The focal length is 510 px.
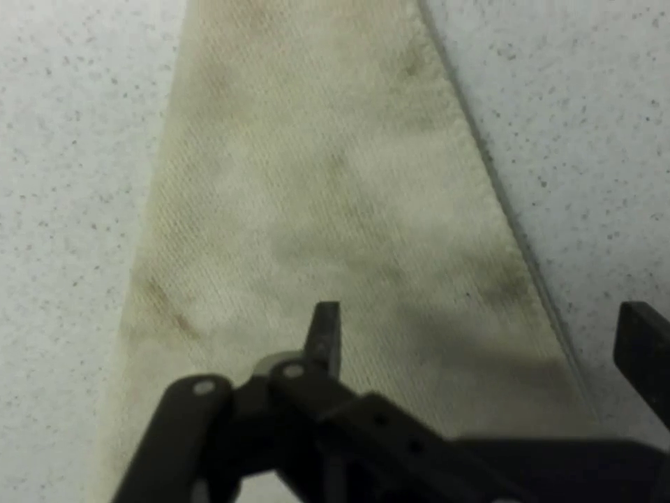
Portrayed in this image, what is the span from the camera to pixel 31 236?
0.23 metres

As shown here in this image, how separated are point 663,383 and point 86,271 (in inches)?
8.68

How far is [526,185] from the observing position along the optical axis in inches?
7.18

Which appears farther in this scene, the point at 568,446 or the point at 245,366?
the point at 245,366

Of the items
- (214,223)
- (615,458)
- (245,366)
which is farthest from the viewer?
(245,366)

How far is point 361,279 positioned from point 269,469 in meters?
0.09

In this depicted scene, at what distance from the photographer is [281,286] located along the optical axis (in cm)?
20.3

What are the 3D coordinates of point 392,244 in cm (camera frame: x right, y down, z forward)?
(2.2, -0.3, 19.2)

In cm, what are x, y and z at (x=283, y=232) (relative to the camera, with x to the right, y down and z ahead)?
(-2.0, -0.7, 19.8)

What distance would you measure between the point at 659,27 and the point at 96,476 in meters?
0.31

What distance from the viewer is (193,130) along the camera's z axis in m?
0.19

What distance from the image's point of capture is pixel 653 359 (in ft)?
0.43

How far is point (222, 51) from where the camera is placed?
0.19 m

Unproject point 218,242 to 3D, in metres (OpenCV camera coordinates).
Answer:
(-0.045, -0.004, 0.203)

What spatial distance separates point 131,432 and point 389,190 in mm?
167

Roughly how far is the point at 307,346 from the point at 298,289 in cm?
7.3

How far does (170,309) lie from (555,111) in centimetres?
16.5

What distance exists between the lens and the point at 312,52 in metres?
0.18

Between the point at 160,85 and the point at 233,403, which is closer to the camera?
the point at 233,403

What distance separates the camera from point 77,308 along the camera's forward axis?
0.24 m

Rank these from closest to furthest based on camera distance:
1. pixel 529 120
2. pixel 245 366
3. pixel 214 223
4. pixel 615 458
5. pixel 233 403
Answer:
pixel 615 458 < pixel 233 403 < pixel 529 120 < pixel 214 223 < pixel 245 366

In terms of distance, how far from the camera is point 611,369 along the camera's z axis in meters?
0.20

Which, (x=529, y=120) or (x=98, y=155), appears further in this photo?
(x=98, y=155)
